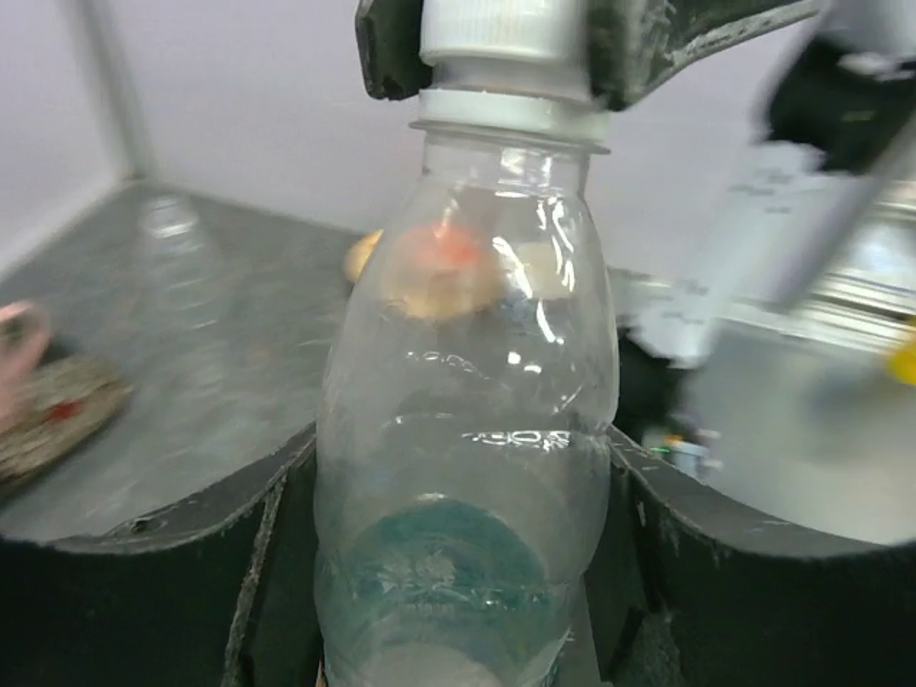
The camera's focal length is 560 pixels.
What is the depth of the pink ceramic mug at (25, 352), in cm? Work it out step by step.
Actual size ~ 10.4 cm
Opposite edges: (25, 301), (25, 410)
Apparent size = 410 - 301 = 109 px
Distance from the camera = focal length * actual size / apparent size = 560 * 10.4 / 109 = 53.4 cm
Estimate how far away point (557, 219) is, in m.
0.086
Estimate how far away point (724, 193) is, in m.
0.728
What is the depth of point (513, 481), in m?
0.085
